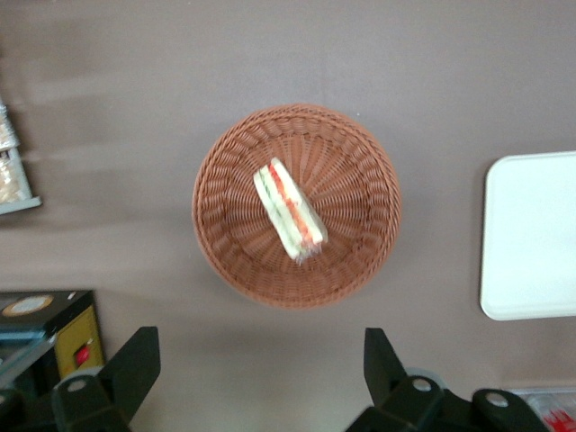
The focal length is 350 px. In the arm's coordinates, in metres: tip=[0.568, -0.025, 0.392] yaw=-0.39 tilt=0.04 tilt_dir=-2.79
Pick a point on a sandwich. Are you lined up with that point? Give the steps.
Sandwich: pixel (288, 210)
Going straight down, the gripper lands at: (286, 218)
Error right in the picture ≈ 0.003 m
Error up in the picture ≈ 0.010 m
Picture right, in the arm's axes = (cos(yaw), sin(yaw)) = (cos(-0.39), sin(-0.39)) = (0.925, -0.380)
Picture up, in the arm's axes = (-sin(yaw), cos(yaw)) = (0.380, 0.925)
Move = error right × picture right + error up × picture up = 0.003 × (0.925, -0.380) + 0.010 × (0.380, 0.925) = (0.007, 0.008) m
Target = tip + move = (0.568, -0.025) + (0.007, 0.008) = (0.575, -0.017) m
Length of the move = √(0.007² + 0.008²) = 0.011 m
Lined up (within 0.02 m)? 0.011 < 0.02, so yes
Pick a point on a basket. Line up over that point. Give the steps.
Basket: pixel (369, 171)
Going straight down, the gripper lands at: (286, 218)
Error right in the picture ≈ 0.118 m
Error up in the picture ≈ 0.055 m
Picture right, in the arm's axes = (cos(yaw), sin(yaw)) = (cos(-0.39), sin(-0.39)) = (0.925, -0.380)
Picture up, in the arm's axes = (-sin(yaw), cos(yaw)) = (0.380, 0.925)
Move = error right × picture right + error up × picture up = 0.118 × (0.925, -0.380) + 0.055 × (0.380, 0.925) = (0.130, 0.006) m
Target = tip + move = (0.568, -0.025) + (0.130, 0.006) = (0.698, -0.019) m
Length of the move = √(0.130² + 0.006²) = 0.130 m
Lined up before moving (within 0.02 m)? 0.130 ≥ 0.02, so no
